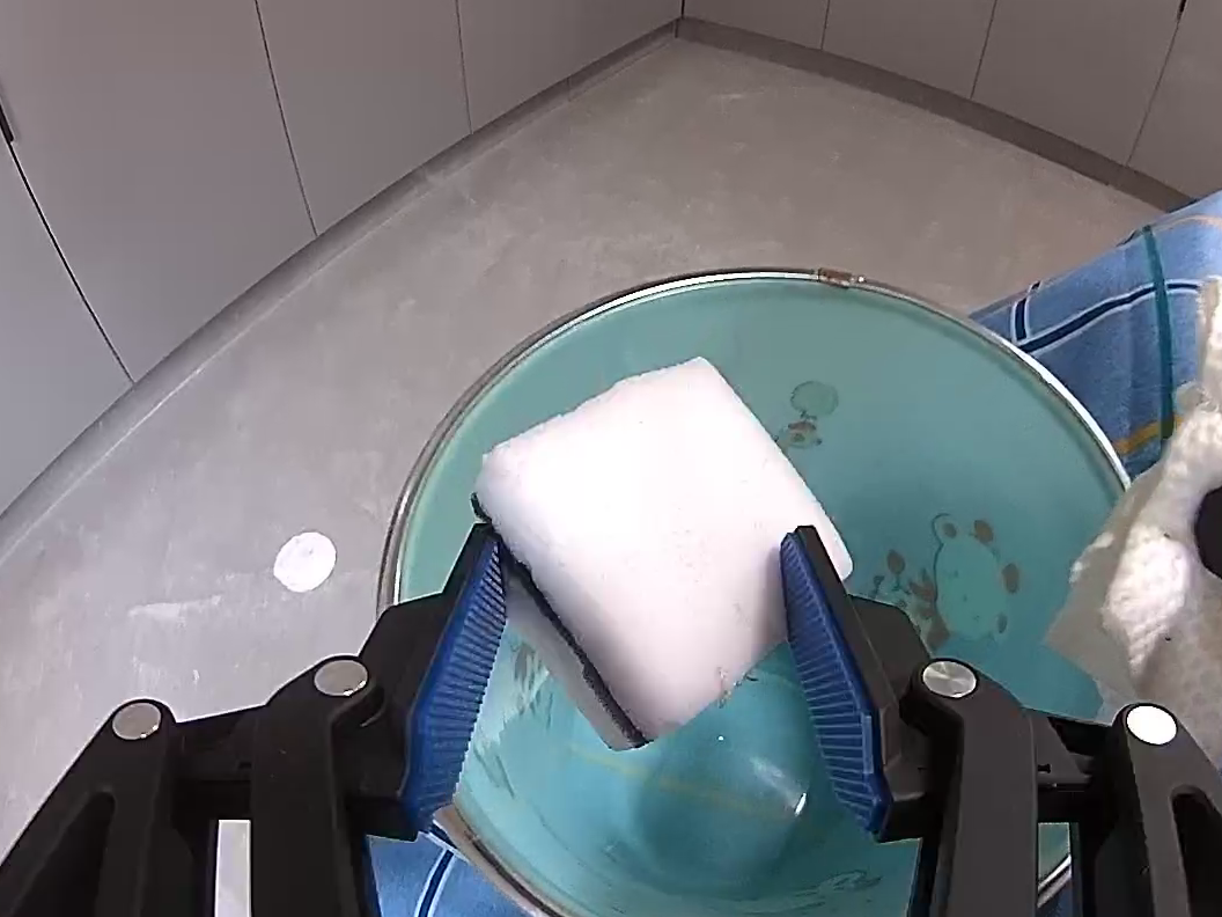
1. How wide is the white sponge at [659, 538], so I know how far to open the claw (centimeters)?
5.6 centimeters.
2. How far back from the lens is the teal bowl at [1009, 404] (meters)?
0.225 meters.
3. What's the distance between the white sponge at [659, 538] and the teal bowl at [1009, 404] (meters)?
0.170 meters.
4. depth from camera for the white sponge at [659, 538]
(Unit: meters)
0.112 meters.
